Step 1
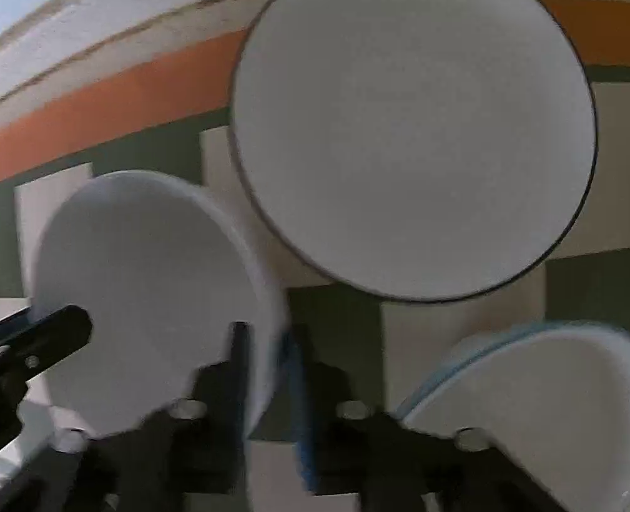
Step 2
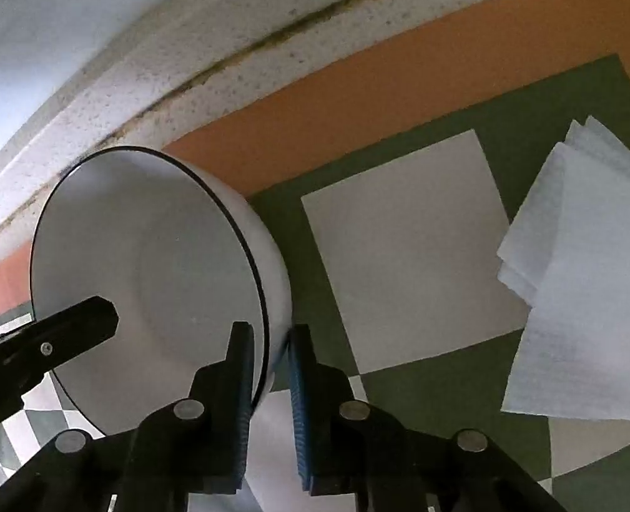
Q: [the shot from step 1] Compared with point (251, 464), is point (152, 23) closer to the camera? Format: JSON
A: {"result": true}
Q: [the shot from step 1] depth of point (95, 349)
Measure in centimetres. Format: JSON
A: {"result_cm": 15.3}
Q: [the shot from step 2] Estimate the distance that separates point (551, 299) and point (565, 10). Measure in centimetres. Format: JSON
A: {"result_cm": 12.3}
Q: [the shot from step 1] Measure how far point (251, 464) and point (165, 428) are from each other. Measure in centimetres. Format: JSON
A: {"result_cm": 13.4}
